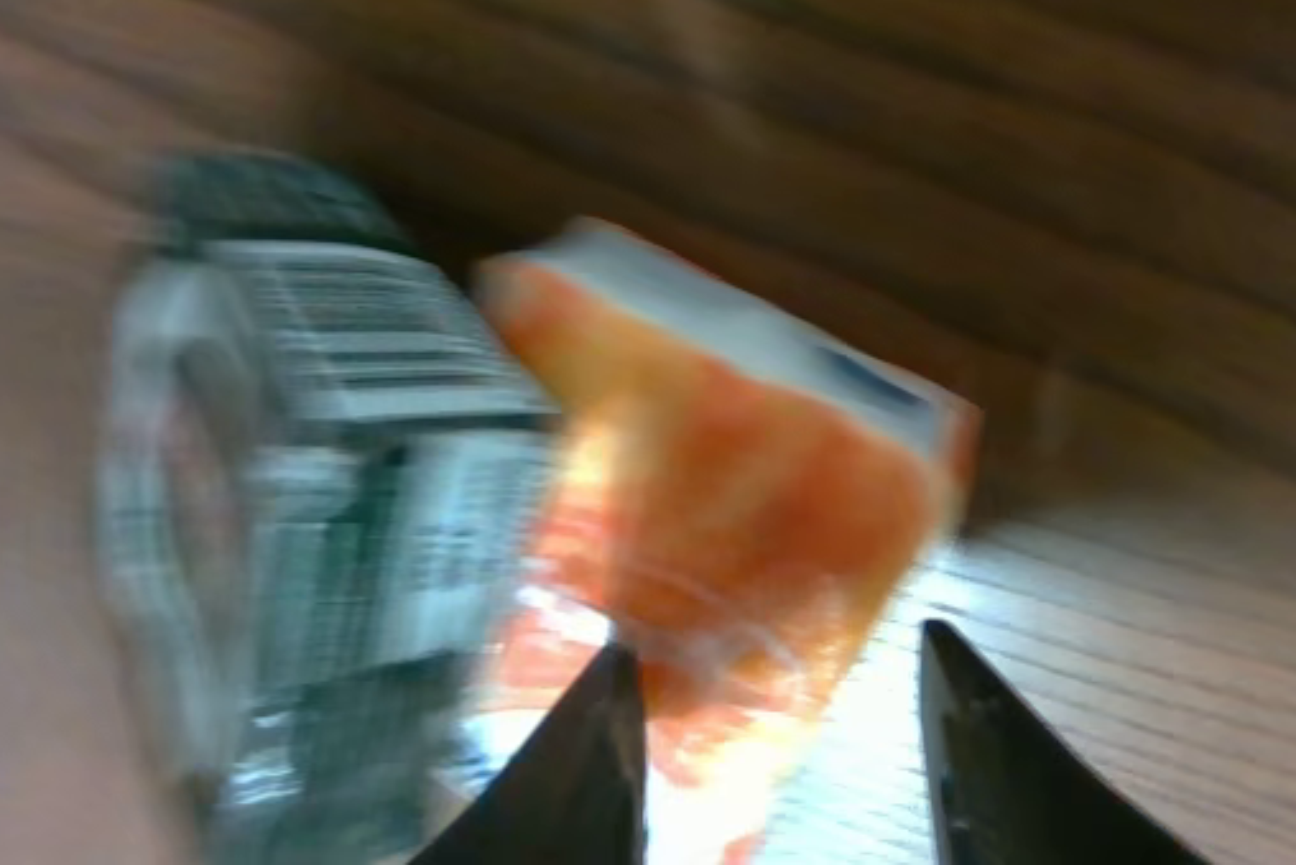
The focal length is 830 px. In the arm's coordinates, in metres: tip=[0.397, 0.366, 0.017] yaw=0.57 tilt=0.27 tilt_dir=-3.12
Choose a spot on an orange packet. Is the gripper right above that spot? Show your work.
Orange packet: pixel (725, 498)
Where the gripper would land: (756, 706)
Gap right in the image ≈ -0.003 m
Gap up in the image ≈ 0.027 m
Image right, in the arm's axes = (cos(yaw), sin(yaw)) = (cos(0.57), sin(0.57)) = (0.842, 0.540)
Image up, in the arm's axes = (-sin(yaw), cos(yaw)) = (-0.540, 0.842)
Move = gap right × image right + gap up × image up = -0.003 × (0.842, 0.540) + 0.027 × (-0.540, 0.842) = (-0.017, 0.021) m
New position = tip + move = (0.397, 0.366) + (-0.017, 0.021) = (0.380, 0.387) m
Length of the move = √((-0.017)² + 0.021²) = 0.027 m
Lined up (within 0.02 m)? 0.027 ≥ 0.02, so no
